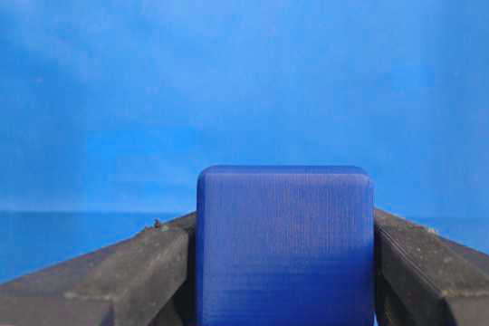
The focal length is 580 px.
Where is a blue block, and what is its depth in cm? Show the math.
Position in the image: (285, 252)
Opposite edges: (196, 254), (373, 254)
Size in the image = 373 − 196 = 177 px
True size ≈ 4.2 cm
Depth = focal length × true size / size in the image = 580 × 4.2 / 177 = 13.8 cm
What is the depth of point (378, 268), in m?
0.143
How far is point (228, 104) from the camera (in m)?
0.385
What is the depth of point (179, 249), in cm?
13.3
